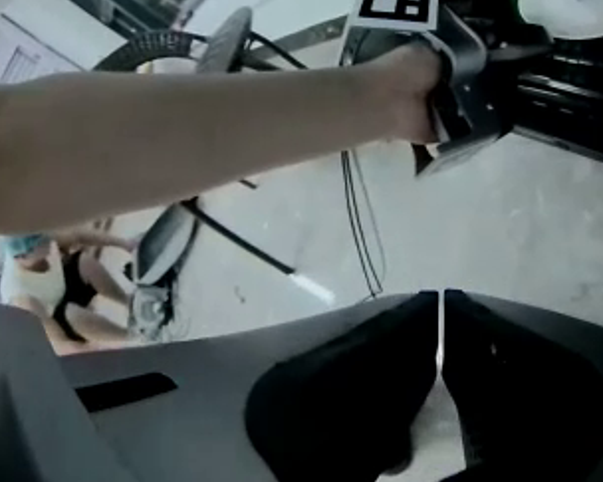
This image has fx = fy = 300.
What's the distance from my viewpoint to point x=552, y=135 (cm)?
33.2 cm
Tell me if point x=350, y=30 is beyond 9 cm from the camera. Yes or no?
Yes
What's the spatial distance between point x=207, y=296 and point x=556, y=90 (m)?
1.212 m
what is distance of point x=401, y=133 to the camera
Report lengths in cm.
19.0 cm
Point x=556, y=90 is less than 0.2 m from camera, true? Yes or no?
No
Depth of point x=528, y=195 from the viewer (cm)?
39.3 cm
